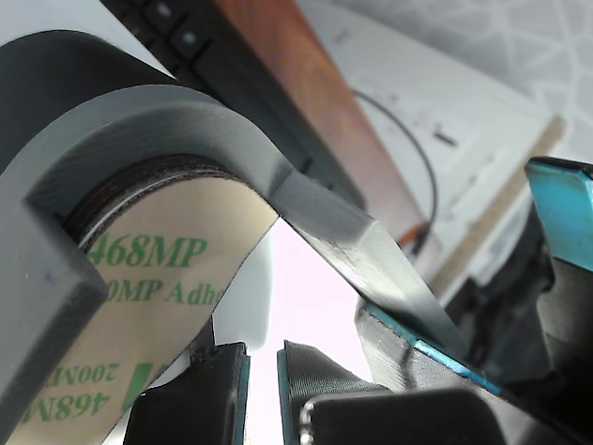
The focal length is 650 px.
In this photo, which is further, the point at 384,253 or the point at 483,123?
the point at 483,123

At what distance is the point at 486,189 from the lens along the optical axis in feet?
5.055

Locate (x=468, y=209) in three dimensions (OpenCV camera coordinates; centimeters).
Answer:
(41.5, -3.2, 152.0)

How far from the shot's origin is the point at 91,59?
0.117 m

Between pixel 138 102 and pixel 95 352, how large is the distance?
0.041 meters

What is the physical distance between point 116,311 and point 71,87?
4.0 cm

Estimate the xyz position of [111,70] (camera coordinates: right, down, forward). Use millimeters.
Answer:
(-35, -28, 113)

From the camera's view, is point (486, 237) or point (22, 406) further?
point (486, 237)

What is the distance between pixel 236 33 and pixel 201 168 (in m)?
0.432

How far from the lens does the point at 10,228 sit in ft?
0.270

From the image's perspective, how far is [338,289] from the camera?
0.480ft

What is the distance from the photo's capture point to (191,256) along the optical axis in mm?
106

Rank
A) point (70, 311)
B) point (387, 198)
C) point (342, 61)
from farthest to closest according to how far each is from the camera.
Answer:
point (342, 61), point (387, 198), point (70, 311)

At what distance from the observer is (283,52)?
1.843 ft

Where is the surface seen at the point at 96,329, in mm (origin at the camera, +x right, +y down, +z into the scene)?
(-32, 17, 98)

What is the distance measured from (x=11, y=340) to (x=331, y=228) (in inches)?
2.39

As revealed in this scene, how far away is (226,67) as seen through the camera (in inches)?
20.17

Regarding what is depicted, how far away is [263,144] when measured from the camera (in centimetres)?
11.4

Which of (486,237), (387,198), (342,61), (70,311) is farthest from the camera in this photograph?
(342,61)

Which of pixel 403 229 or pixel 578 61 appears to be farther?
pixel 578 61

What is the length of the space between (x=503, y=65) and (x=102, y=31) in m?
2.037

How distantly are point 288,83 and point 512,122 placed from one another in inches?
47.67

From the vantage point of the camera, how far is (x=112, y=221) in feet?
0.297
